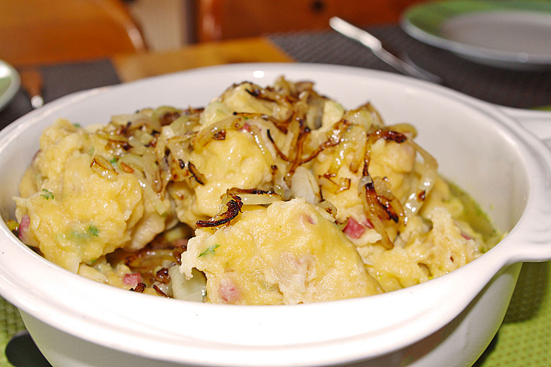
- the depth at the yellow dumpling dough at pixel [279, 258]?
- 31.3 cm
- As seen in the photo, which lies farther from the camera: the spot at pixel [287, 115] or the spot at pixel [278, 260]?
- the spot at pixel [287, 115]
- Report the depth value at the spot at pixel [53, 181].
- 36.4 cm
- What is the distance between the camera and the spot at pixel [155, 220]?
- 36.7 cm
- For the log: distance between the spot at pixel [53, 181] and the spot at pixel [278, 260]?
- 11.9 cm
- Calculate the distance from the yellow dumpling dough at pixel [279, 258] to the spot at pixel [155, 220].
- 7.9 cm
